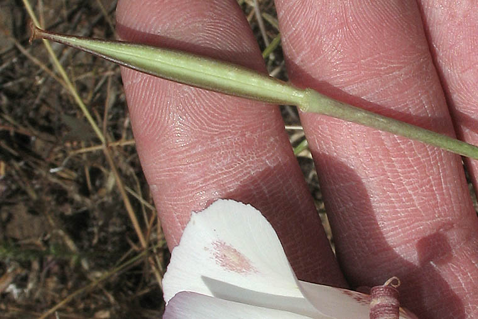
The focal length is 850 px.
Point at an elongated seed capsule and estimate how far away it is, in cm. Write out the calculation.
Location: (185, 68)
Endpoints: (32, 30), (302, 96)
Size in pixels = √((302 − 32)² + (96 − 30)²) = 278 px
Actual size ≈ 3.5 cm
Distance = focal length × actual size / size in pixels = 850 × 3.5 / 278 = 10.7 cm
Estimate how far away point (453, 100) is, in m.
0.131
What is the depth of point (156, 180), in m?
0.127
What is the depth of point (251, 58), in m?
0.123
